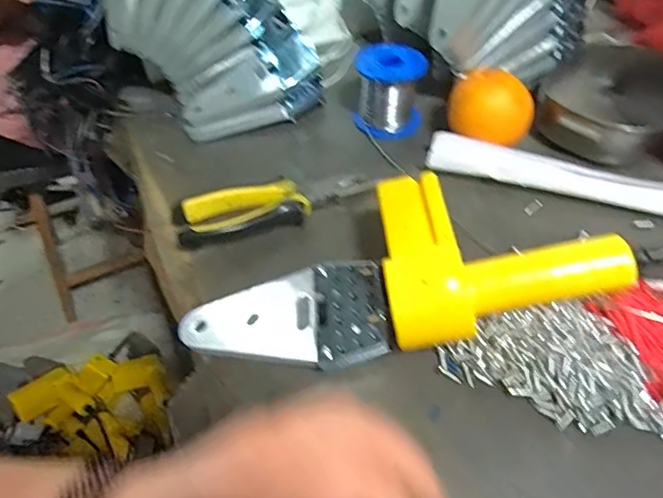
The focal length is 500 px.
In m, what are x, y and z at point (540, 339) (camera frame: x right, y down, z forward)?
(0.134, 0.058, 0.321)

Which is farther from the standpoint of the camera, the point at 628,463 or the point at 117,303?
the point at 117,303

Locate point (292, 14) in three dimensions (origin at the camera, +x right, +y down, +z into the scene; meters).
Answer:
(-0.044, -0.264, 0.565)

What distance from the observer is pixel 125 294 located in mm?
1294

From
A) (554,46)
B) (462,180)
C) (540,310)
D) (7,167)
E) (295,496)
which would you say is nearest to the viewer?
(295,496)

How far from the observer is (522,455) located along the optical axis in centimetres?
28.6

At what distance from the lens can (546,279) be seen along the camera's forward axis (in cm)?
30.2

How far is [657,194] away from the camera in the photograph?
0.408 metres

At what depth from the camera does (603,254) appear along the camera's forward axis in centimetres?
29.9

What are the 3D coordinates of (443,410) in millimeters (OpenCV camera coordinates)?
(68, 97, 303)

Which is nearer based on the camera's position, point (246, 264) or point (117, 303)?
point (246, 264)

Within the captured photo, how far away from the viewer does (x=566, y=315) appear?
331 millimetres

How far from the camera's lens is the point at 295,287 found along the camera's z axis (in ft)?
1.117

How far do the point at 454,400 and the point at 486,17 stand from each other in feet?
1.061

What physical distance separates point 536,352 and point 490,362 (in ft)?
0.096

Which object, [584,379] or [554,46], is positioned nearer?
[584,379]

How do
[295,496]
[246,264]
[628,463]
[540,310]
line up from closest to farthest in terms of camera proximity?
[295,496]
[628,463]
[540,310]
[246,264]

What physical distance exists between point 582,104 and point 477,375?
0.350m

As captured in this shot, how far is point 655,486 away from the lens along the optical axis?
273mm

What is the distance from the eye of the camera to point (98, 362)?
1010mm

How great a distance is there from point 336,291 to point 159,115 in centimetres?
29.1

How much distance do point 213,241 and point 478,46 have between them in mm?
297

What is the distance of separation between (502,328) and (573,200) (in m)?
0.153
